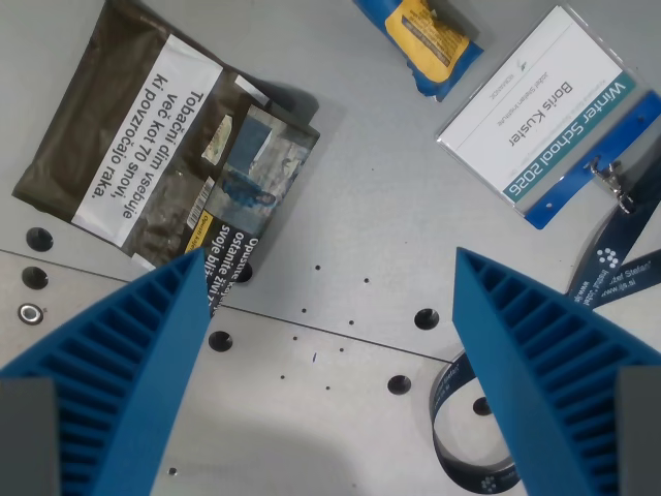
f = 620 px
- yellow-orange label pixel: (423, 36)
